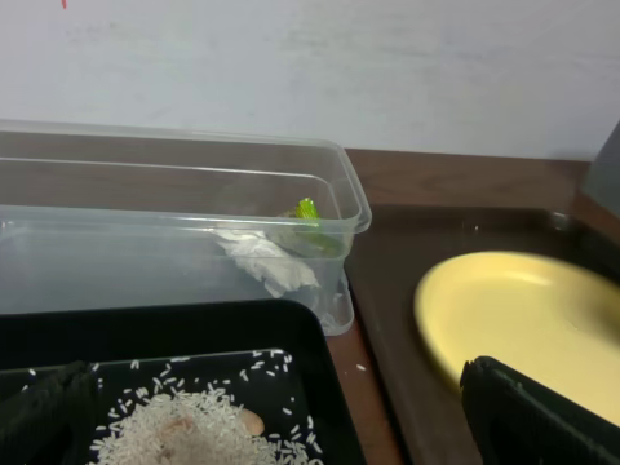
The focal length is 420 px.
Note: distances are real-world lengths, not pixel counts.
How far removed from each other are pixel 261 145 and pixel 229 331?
0.527ft

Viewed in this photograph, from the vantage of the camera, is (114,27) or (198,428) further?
(114,27)

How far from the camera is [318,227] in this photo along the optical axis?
260 millimetres

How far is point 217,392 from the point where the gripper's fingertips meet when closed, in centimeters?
18.2

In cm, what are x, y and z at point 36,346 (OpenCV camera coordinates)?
(-16.8, 7.0, 24.4)

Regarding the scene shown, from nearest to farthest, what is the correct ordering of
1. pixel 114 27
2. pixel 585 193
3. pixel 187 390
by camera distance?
1. pixel 187 390
2. pixel 114 27
3. pixel 585 193

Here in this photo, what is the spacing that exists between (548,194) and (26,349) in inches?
23.60

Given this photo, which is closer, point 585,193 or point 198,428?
point 198,428

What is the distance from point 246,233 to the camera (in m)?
0.26

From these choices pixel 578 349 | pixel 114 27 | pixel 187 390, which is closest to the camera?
pixel 187 390

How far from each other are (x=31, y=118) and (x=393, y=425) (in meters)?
0.56

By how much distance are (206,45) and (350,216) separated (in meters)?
0.35

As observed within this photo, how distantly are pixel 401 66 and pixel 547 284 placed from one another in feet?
1.09

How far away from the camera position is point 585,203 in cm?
56.5

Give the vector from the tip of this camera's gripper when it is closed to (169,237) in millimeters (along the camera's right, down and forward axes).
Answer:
(-77, -31, 155)

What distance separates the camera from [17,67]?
0.48 metres

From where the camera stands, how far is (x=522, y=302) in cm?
37.1

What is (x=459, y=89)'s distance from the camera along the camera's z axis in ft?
1.93

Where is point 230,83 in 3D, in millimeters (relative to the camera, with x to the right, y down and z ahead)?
(-103, -193, 536)

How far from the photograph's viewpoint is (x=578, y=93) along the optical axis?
619mm

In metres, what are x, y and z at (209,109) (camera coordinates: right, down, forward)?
(-0.134, -0.164, 0.550)

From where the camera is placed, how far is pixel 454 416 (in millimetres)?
272

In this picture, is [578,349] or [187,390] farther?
[578,349]

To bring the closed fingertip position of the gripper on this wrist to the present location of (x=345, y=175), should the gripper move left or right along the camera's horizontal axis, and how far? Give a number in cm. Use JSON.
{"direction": "right", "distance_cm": 3.4}

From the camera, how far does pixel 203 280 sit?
0.903ft

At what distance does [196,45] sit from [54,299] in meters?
0.36

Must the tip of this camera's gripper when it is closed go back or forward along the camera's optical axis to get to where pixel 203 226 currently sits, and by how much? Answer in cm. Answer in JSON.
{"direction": "forward", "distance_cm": 15.4}
